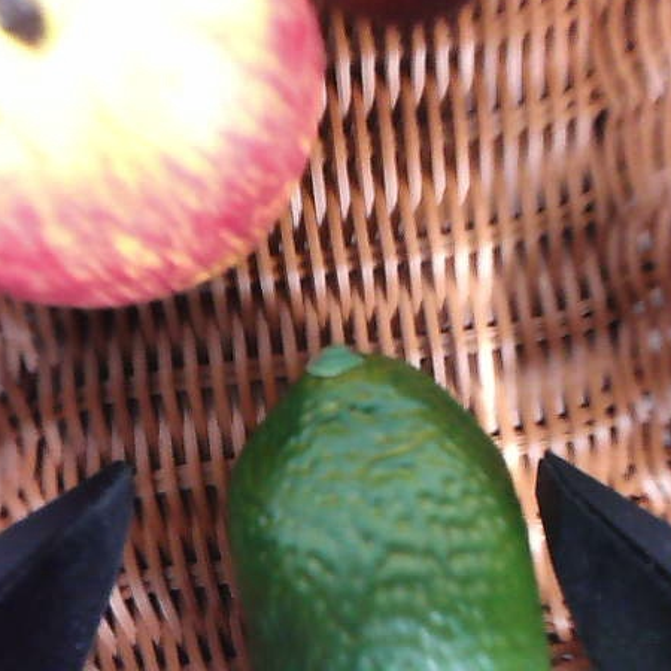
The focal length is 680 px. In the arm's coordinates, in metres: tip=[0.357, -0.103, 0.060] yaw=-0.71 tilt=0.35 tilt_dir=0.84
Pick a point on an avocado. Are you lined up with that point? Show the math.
Avocado: at (379, 528)
Spot straight below the gripper: (343, 476)
Gap right in the picture ≈ 0.004 m
Gap up in the picture ≈ -0.002 m
Picture right, in the arm's axes = (cos(yaw), sin(yaw)) = (cos(-0.71), sin(-0.71)) = (0.758, -0.652)
Picture up, in the arm's axes = (-sin(yaw), cos(yaw)) = (0.652, 0.758)
Move = gap right × picture right + gap up × picture up = 0.004 × (0.758, -0.652) + (-0.002) × (0.652, 0.758) = (0.002, -0.004) m
Target = tip + move = (0.357, -0.103) + (0.002, -0.004) = (0.359, -0.107) m
Length of the move = √(0.002² + (-0.004)²) = 0.004 m
Lined up (within 0.02 m)? 0.004 < 0.02, so yes
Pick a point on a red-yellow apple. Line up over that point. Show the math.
Red-yellow apple: at (75, 121)
Spot straight below the gripper: (343, 476)
Gap right in the picture ≈ -0.032 m
Gap up in the picture ≈ 0.052 m
Picture right, in the arm's axes = (cos(yaw), sin(yaw)) = (cos(-0.71), sin(-0.71)) = (0.758, -0.652)
Picture up, in the arm's axes = (-sin(yaw), cos(yaw)) = (0.652, 0.758)
Move = gap right × picture right + gap up × picture up = -0.032 × (0.758, -0.652) + 0.052 × (0.652, 0.758) = (0.010, 0.060) m
Target = tip + move = (0.357, -0.103) + (0.010, 0.060) = (0.367, -0.043) m
Length of the move = √(0.010² + 0.060²) = 0.061 m
Lined up to begin with (within 0.02 m)? 0.061 ≥ 0.02, so no
